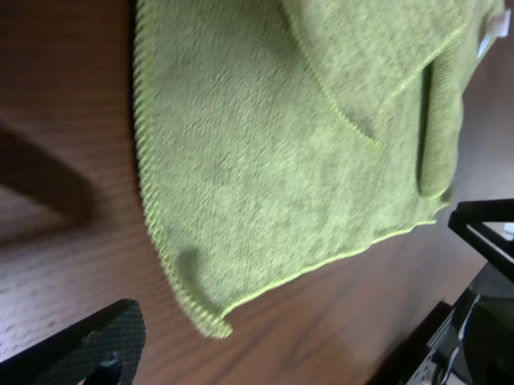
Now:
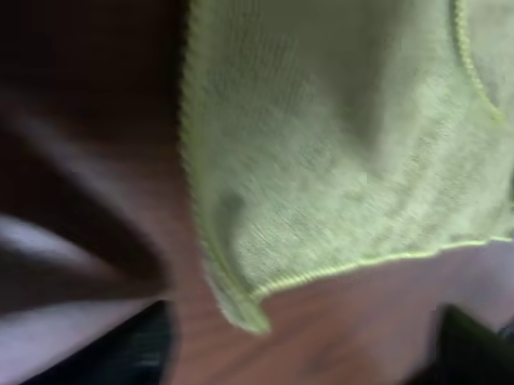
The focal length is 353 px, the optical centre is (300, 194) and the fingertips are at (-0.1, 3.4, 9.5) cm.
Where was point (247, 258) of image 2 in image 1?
[212, 289]
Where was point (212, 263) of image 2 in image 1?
[185, 297]
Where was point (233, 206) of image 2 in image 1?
[191, 254]
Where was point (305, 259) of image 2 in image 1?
[257, 278]
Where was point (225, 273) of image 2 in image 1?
[196, 302]
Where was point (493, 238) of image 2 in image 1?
[418, 224]
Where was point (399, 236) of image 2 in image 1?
[330, 243]
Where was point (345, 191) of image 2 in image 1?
[275, 222]
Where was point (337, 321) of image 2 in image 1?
[298, 320]
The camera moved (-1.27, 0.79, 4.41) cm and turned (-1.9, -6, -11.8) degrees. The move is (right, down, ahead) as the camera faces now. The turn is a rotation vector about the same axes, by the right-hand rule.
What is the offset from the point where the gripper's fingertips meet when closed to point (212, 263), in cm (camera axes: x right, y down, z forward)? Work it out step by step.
Match in image 1: (185, 297)
Lens distortion: small
Without the rotation = (185, 297) rotated by (1.9, 6, 11.8) degrees = (209, 261)
Parallax in x = 209 − 212 = -3 px, too small to triangulate
Estimated depth ≈ 9.2 cm
Right of the camera = (x − centre x) × depth / focal length = (212 − 300) × 9.2 / 353 = -2.3 cm
Down from the camera = (y − centre y) × depth / focal length = (263 − 194) × 9.2 / 353 = 1.8 cm
Offset = (right, down, depth) − fingertips = (-2.3, 1.8, 9.2) − (-0.1, 3.4, 9.5) = (-2.2, -1.6, -0.3) cm
Between the fingers? maybe
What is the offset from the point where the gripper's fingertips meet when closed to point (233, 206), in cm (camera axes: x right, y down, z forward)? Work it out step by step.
Match in image 1: (191, 254)
Lens distortion: small
Without the rotation = (191, 254) rotated by (1.9, 6, 11.8) degrees = (222, 222)
Parallax in y = 222 − 206 = 16 px
Pixels from centre = 222 − 194 = 28 px
Depth = (focal length × move down − pixels from centre × move ahead) / parallax = (353 × 0.79 − 28 × 4.41) / 16 = (278.87 − 123.48) / 16 = 155.39 / 16 = 9.7 cm
Right of the camera = (x − centre x) × depth / focal length = (233 − 300) × 9.7 / 353 = -1.8 cm
Down from the camera = (y − centre y) × depth / focal length = (206 − 194) × 9.7 / 353 = 0.3 cm
Offset = (right, down, depth) − fingertips = (-1.8, 0.3, 9.7) − (-0.1, 3.4, 9.5) = (-1.7, -3.1, 0.2) cm
Between the fingers? no
